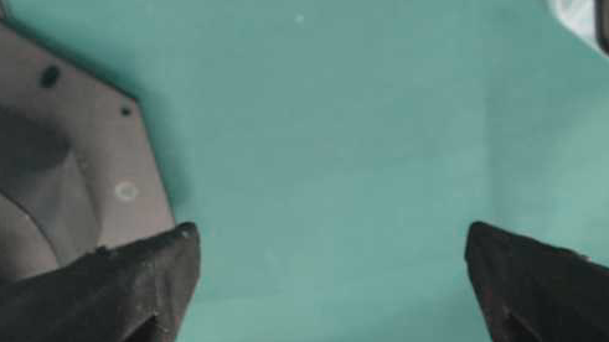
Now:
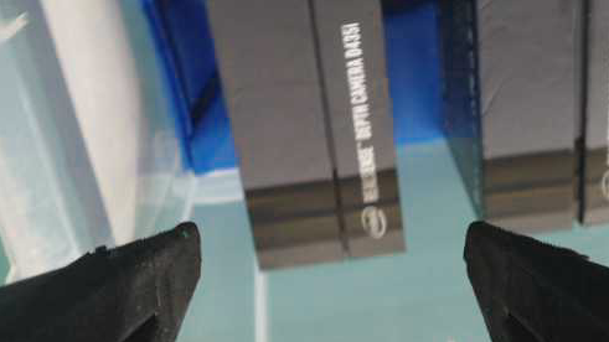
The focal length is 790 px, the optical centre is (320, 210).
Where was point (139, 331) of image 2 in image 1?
on the gripper
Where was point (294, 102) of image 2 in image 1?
out of view
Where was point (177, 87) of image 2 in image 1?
out of view
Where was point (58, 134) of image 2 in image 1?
out of view
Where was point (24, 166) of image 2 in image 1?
out of view
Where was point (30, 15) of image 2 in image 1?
out of view
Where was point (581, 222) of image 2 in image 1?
out of view
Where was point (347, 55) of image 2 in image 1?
out of view
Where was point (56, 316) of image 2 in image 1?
on the gripper
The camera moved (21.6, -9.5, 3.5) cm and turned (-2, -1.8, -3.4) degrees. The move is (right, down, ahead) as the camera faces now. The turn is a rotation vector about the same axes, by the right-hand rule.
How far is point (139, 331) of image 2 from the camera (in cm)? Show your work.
Same point in image 1: it moves with the camera, so can't triangulate
Depth ≈ 14.0 cm
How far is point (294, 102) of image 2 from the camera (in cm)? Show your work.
Same point in image 1: out of view, so can't triangulate
Depth ≈ 24.8 cm
